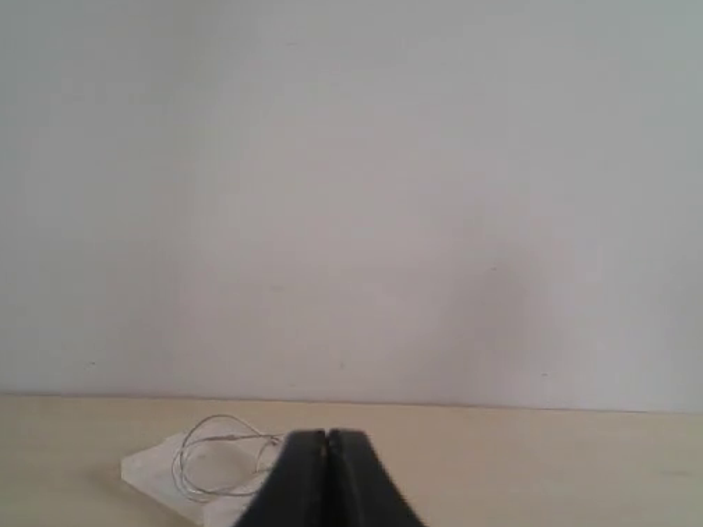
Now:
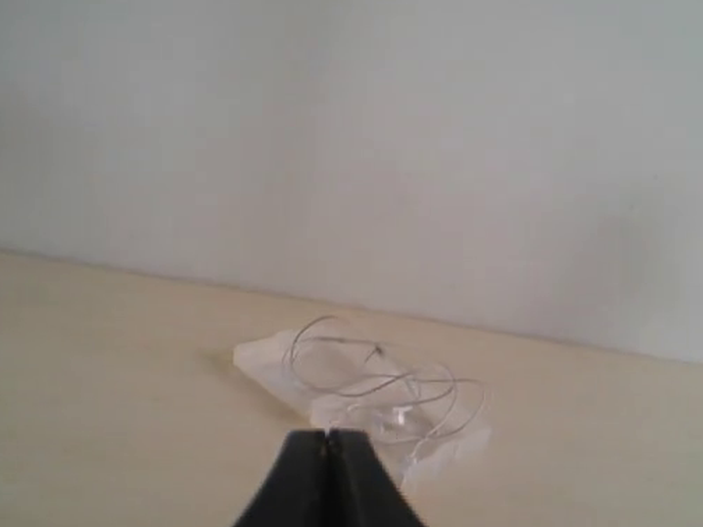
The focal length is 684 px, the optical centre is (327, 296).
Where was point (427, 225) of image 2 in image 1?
[305, 311]
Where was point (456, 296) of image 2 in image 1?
[343, 376]
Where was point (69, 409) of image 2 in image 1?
out of view
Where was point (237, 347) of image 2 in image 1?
[125, 460]
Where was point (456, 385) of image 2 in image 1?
hidden
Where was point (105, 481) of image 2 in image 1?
out of view
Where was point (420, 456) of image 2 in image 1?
out of view
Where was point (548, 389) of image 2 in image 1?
[438, 456]
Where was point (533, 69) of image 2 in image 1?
[380, 161]
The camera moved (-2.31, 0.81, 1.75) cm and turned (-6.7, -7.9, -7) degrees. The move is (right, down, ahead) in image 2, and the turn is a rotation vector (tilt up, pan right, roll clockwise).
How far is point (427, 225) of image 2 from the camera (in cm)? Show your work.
Match in image 1: (305, 311)
Lens distortion: small
Without the rotation = (305, 311) rotated by (6.7, 7.9, 7) degrees = (403, 234)
Parallax in x = 403 − 427 = -24 px
Pixels from centre = 403 − 327 = 76 px
Depth = (focal length × move right − pixels from centre × move ahead) / parallax = (684 × (-2.31) − 76 × 1.75) / (-24) = (-1580.04 − 133) / (-24) = -1713.04 / (-24) = 71.4 cm
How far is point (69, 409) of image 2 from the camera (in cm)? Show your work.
Match in image 1: out of view, so can't triangulate
Depth by eye ≈ 47.2 cm
